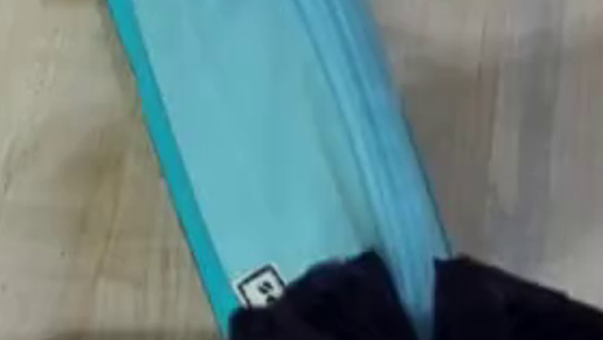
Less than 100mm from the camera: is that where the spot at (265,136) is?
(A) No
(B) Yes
A
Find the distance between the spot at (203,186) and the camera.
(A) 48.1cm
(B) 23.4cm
B
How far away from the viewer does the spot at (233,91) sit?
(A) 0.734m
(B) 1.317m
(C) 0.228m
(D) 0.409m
C
